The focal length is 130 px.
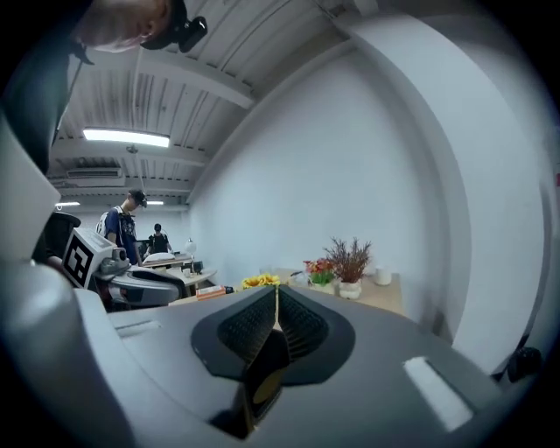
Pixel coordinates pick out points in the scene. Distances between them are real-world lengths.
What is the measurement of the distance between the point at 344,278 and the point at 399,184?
64.5cm

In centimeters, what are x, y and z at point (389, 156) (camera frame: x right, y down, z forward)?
(67.3, -41.1, 63.3)

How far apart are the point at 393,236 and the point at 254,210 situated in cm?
125.5

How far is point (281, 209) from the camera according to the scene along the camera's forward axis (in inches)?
46.58

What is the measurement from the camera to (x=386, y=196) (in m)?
0.675

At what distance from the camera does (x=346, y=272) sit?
0.537 m

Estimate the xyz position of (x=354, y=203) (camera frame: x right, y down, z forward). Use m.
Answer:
(0.483, -0.124, 0.801)

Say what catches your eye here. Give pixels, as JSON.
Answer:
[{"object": "box", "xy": [262, 372]}]

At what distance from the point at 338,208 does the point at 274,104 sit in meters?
1.319

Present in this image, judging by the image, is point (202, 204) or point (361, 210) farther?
point (202, 204)

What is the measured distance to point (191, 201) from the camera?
3.080 meters

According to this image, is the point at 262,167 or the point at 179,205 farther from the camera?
the point at 179,205

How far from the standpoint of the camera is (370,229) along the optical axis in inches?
29.28

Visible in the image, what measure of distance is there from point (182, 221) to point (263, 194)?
3522 millimetres

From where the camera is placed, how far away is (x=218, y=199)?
1.982m

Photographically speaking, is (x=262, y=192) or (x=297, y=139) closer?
(x=297, y=139)

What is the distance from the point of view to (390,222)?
665mm

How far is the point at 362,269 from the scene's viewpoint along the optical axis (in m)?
0.511
